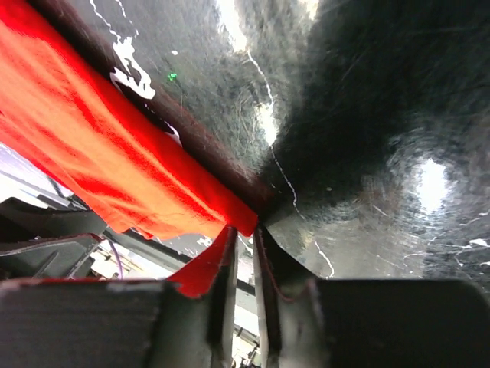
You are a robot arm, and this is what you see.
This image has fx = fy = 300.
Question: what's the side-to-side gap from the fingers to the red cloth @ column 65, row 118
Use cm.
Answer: 7.8cm to the left

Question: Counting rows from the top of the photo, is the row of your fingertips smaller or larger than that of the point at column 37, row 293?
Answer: smaller

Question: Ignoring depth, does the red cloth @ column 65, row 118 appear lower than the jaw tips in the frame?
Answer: no

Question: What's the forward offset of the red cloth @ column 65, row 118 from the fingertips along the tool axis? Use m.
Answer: roughly 0.026m

